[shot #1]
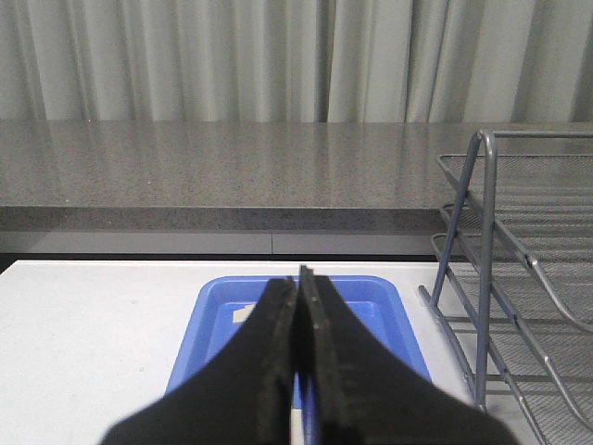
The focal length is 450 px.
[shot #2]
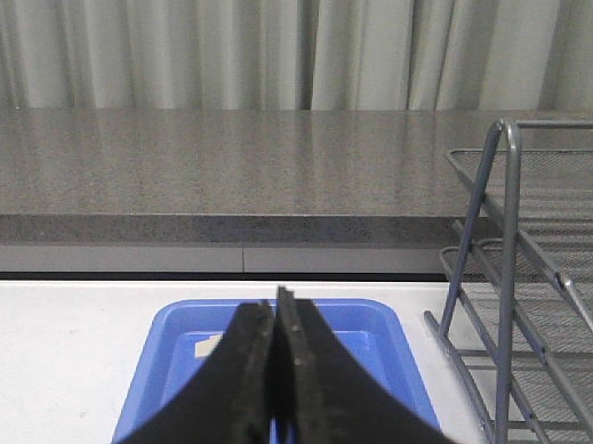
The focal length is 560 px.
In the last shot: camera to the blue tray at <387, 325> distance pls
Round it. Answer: The blue tray at <387, 325> sits about 24 inches away.
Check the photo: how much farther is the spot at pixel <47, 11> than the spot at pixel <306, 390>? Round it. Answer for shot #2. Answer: Looks like 45 inches.
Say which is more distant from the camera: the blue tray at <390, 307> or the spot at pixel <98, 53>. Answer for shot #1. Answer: That would be the spot at pixel <98, 53>.
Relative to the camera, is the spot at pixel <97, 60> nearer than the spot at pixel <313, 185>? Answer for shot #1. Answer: no
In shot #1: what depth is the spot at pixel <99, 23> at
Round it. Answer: The camera is 48 inches from the spot at pixel <99, 23>.
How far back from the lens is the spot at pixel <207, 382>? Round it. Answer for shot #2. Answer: 3 inches, roughly.
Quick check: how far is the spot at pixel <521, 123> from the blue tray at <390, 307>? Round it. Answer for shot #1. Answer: They're about 36 inches apart.
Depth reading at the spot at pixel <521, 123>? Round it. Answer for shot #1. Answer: It's roughly 50 inches from the lens.
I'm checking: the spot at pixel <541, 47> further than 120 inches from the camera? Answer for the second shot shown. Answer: no
